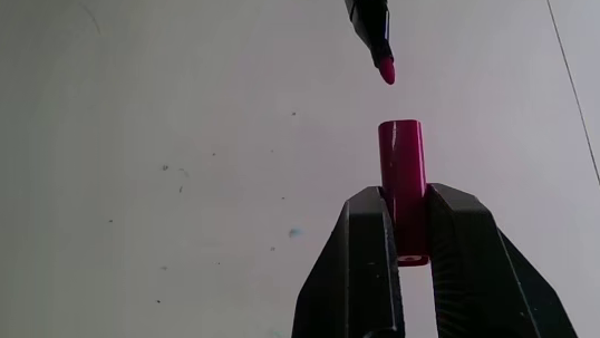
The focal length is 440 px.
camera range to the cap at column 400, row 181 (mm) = 98
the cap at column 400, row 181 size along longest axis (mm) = 33
